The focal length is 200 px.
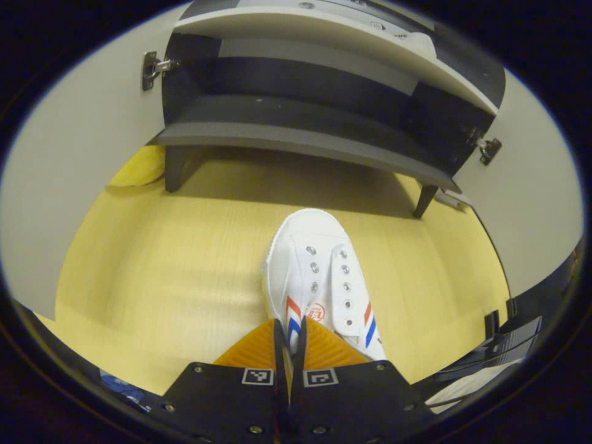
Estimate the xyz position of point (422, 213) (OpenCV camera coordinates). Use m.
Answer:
(0.236, -0.020, 0.314)

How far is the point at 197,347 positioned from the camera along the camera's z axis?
0.14 m

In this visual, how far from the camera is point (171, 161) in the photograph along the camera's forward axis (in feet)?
0.67

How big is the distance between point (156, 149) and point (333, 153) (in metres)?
0.22

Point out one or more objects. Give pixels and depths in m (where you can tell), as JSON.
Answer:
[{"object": "shoe cabinet", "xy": [320, 111]}, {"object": "wooden floor", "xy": [154, 277], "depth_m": 0.174}]

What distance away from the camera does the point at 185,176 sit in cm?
26.4

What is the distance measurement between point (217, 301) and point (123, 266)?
0.437 feet

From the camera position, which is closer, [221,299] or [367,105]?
[221,299]

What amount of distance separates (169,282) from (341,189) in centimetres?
28.9

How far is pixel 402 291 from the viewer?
0.22 m

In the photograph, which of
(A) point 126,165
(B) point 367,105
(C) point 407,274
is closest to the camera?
(A) point 126,165

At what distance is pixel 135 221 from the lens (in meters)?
0.20

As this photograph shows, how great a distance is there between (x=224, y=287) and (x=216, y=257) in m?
0.04

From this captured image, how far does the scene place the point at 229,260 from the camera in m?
0.21

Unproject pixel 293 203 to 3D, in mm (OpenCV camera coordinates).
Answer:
(-4, -29, 272)

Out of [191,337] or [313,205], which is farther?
[313,205]

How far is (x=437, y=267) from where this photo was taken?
265 mm

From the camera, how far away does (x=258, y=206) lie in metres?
0.26
